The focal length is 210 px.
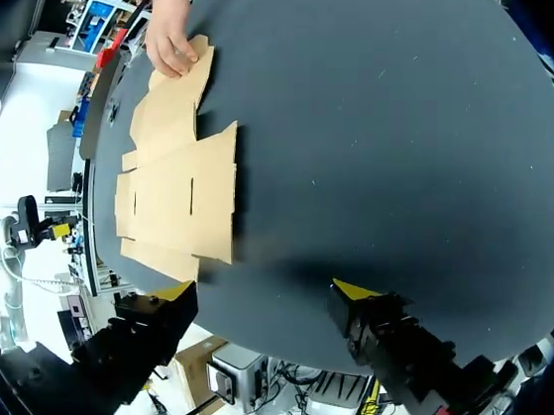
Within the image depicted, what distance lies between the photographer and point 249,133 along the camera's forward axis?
196 millimetres

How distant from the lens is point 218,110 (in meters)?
0.220

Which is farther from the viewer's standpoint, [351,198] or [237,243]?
[237,243]

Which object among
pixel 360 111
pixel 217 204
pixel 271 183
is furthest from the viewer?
pixel 217 204

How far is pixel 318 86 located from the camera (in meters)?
0.160

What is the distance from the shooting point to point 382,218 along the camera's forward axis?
5.37 inches

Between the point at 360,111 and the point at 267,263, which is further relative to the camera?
the point at 267,263

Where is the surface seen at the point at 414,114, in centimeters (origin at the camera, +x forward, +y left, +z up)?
(12.1, -10.5, 7.0)

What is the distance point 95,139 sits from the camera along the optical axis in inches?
50.52

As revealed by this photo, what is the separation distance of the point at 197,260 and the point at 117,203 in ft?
1.002

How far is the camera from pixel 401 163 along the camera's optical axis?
5.06 inches

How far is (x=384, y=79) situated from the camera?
13.1cm

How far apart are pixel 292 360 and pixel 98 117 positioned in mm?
2253

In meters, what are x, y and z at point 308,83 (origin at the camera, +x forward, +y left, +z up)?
(0.164, -0.030, 0.112)

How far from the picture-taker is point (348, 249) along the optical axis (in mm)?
148

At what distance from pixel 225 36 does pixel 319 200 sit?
0.917ft

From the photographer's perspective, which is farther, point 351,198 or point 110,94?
point 110,94

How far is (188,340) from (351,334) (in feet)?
6.525

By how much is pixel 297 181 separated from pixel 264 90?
104 mm

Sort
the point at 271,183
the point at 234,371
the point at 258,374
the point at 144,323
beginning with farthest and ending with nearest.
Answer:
the point at 258,374 > the point at 234,371 > the point at 271,183 > the point at 144,323

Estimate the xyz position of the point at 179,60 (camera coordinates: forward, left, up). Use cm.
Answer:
(23.5, 14.4, 22.6)

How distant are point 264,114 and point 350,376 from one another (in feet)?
3.415

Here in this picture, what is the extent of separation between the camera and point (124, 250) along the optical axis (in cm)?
35.4
